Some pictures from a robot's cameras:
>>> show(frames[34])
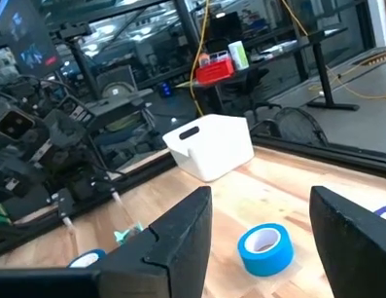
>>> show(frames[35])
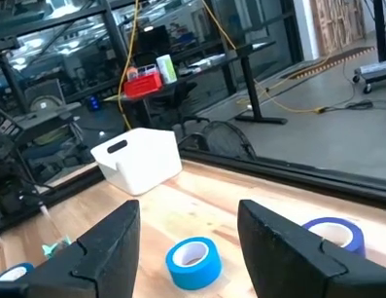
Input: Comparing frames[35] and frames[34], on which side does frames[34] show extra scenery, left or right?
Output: Left
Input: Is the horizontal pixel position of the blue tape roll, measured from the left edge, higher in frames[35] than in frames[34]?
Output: No
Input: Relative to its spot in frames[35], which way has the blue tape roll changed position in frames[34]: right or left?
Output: Right
